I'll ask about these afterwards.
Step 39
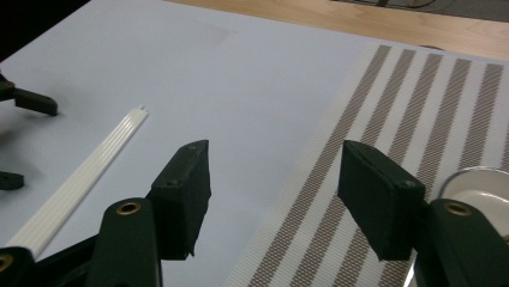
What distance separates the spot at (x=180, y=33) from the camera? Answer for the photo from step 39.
355 millimetres
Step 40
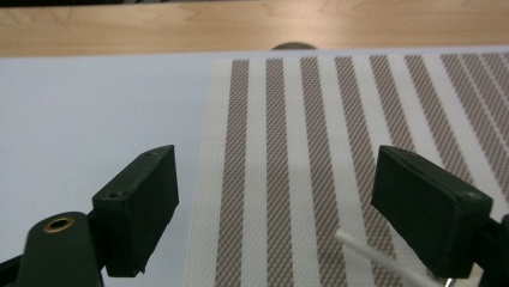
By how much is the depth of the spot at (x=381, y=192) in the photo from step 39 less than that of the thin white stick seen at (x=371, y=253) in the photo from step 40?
41 millimetres
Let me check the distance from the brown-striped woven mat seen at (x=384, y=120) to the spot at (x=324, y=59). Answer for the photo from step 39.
95 millimetres
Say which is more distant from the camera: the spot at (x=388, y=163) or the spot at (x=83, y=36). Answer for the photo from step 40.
the spot at (x=83, y=36)
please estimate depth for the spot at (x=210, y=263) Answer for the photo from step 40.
117 millimetres
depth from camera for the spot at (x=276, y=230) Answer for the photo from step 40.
122 millimetres
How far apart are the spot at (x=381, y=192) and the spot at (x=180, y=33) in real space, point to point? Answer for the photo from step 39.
354 millimetres
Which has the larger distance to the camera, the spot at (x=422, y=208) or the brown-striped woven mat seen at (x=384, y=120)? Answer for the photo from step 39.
the brown-striped woven mat seen at (x=384, y=120)
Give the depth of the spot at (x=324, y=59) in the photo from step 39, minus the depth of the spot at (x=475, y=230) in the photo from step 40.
210 millimetres
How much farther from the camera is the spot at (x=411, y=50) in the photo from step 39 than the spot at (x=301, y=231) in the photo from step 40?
133 millimetres
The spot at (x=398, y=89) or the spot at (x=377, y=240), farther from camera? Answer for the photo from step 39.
the spot at (x=398, y=89)
